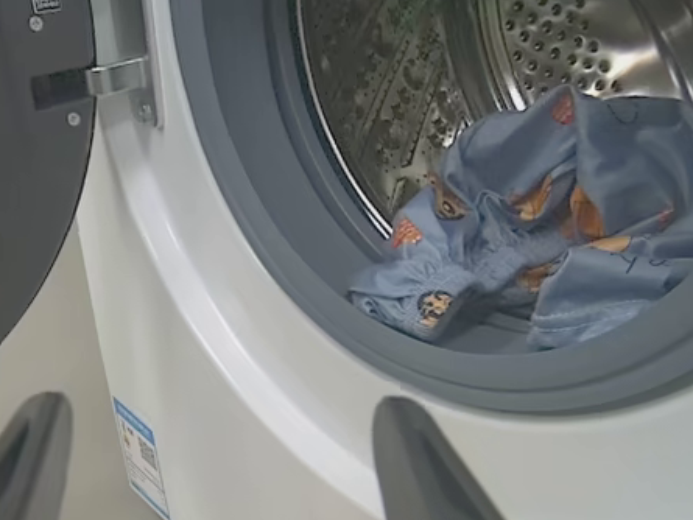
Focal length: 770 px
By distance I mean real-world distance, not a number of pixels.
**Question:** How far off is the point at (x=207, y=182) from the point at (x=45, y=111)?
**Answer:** 10.7 centimeters or so.

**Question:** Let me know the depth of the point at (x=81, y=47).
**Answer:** Close to 45.1 centimeters.

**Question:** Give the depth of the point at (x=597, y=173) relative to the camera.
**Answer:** About 43.5 centimeters from the camera.

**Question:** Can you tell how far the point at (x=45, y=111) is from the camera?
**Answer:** I'd estimate 44.9 centimeters.

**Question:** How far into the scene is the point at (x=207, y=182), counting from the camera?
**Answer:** The depth is 47.5 centimeters.

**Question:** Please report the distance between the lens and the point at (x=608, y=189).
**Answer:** Around 43.5 centimeters.

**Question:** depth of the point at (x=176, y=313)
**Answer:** It's roughly 51.7 centimeters from the lens.

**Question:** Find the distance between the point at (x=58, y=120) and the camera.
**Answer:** Approximately 45.6 centimeters.

